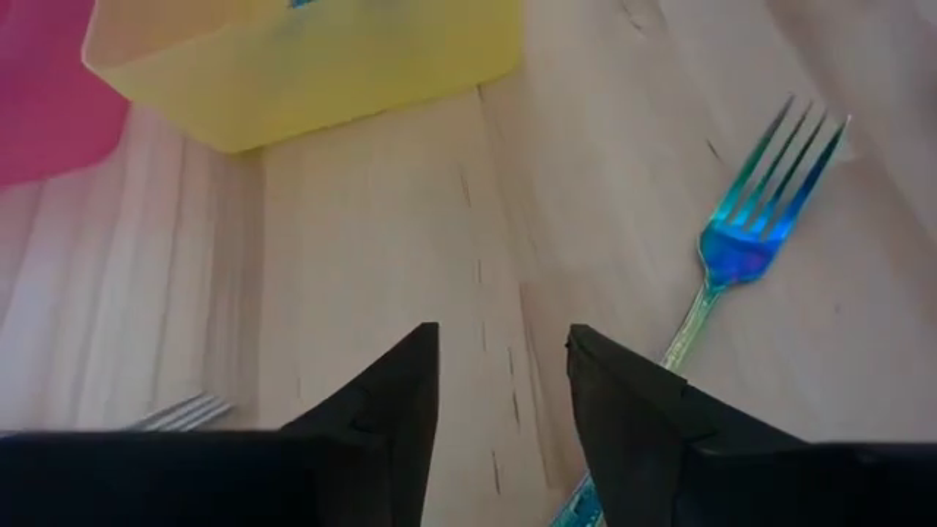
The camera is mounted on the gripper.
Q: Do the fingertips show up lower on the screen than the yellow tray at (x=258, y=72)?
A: Yes.
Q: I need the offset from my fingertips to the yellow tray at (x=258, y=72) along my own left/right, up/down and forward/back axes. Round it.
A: Using the gripper's own axes, the move from the fingertips to the yellow tray is 4 inches left, 3 inches up and 5 inches forward.
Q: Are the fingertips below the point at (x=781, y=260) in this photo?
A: Yes.
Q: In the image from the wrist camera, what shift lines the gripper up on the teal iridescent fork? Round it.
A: Aiming the tool tip at the teal iridescent fork without moving forward requires 4 inches right and 0 inches up.
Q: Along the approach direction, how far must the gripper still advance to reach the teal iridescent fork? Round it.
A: The approach-axis offset between the TCP and the teal iridescent fork is 3 inches.
